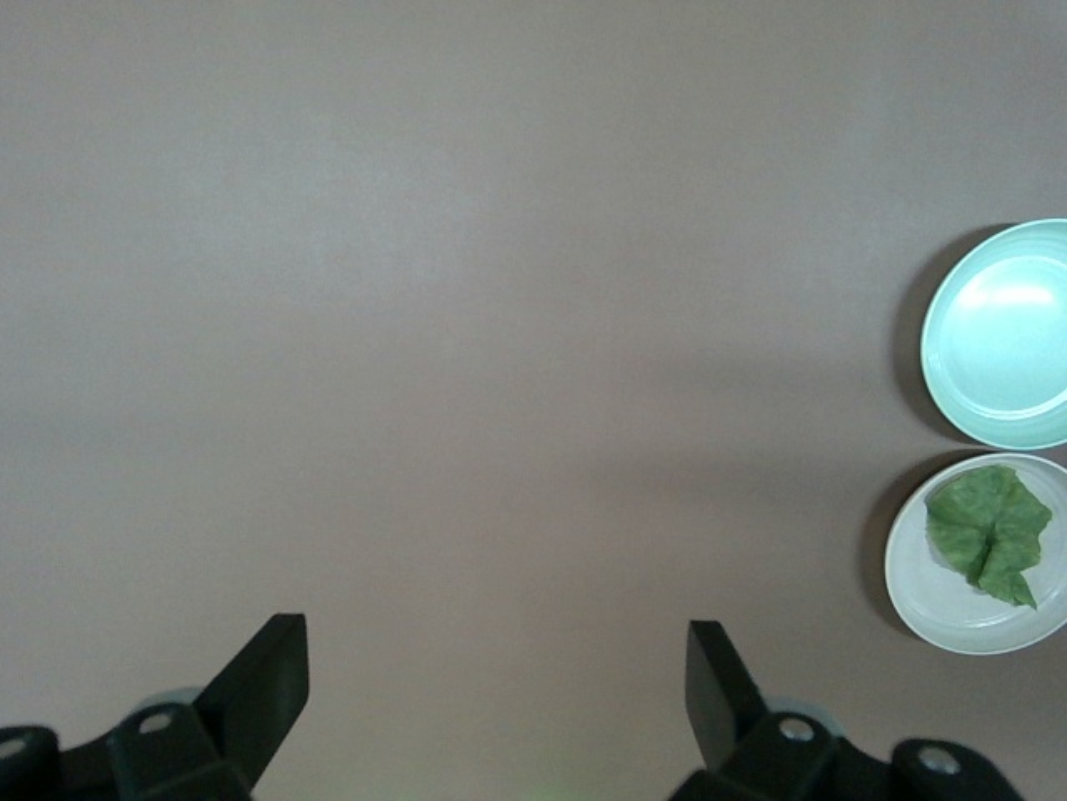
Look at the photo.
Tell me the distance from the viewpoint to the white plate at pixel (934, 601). I'd say 24.3 inches.
